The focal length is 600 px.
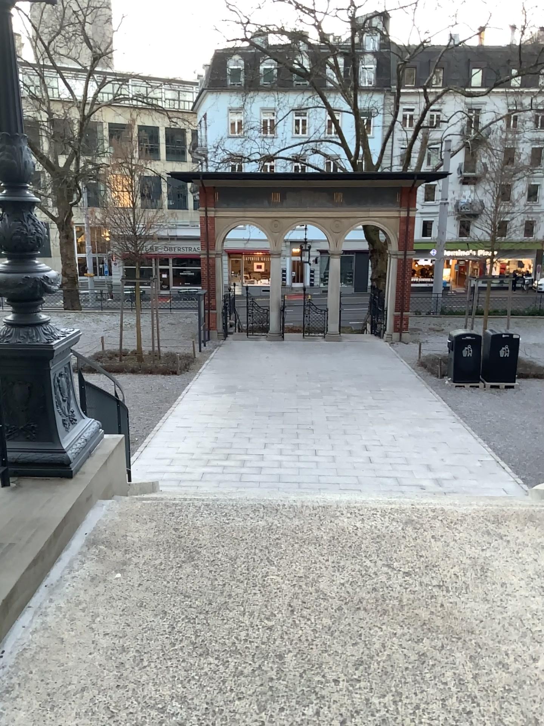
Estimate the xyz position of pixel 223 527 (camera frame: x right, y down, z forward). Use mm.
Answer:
(-250, 918, 3195)

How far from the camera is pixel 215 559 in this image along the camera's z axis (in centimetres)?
289

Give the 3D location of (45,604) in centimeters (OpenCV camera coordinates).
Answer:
(-95, 105, 253)

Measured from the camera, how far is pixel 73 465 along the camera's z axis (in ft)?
11.3

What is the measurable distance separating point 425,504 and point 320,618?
124cm

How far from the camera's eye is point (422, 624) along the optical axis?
242cm

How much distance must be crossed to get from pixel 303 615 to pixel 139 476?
1.92 meters

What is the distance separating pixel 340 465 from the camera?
436 centimetres

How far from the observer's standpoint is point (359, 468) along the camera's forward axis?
4293 mm

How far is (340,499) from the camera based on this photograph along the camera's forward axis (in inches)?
140

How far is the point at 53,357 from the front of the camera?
3.54 m

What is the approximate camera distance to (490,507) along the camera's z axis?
341 cm

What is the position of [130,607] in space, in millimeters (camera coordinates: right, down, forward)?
(-589, 1055, 2516)

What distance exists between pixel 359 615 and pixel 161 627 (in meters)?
0.80

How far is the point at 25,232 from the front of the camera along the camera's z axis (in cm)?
334

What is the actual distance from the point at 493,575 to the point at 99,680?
1746 mm

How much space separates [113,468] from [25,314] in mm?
1093

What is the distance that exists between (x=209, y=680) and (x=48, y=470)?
1717 mm
